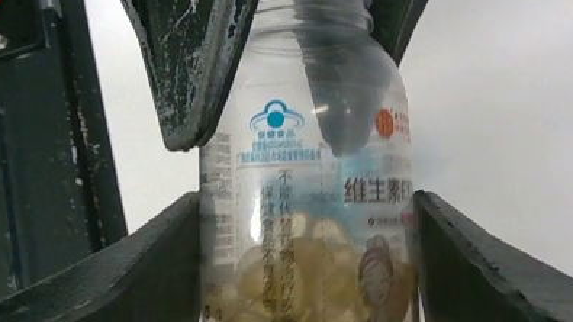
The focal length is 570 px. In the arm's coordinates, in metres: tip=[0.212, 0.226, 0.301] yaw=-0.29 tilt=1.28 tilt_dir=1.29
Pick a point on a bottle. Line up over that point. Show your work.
Bottle: pixel (306, 215)
Going straight down, the gripper lands at: (311, 204)
Offset right in the picture ≈ 0.000 m
Offset up in the picture ≈ -0.011 m
Picture right, in the arm's axes = (cos(yaw), sin(yaw)) = (cos(-0.29), sin(-0.29)) = (0.958, -0.286)
Picture up, in the arm's axes = (-sin(yaw), cos(yaw)) = (0.286, 0.958)
Move = offset right × picture right + offset up × picture up = 0.000 × (0.958, -0.286) + (-0.011) × (0.286, 0.958) = (-0.003, -0.011) m
Goal = tip + move = (0.212, 0.226) + (-0.003, -0.011) = (0.209, 0.215) m
Distance to move = √((-0.003)² + (-0.011)²) = 0.011 m
Lined up already (within 0.02 m)? 0.011 < 0.02, so yes
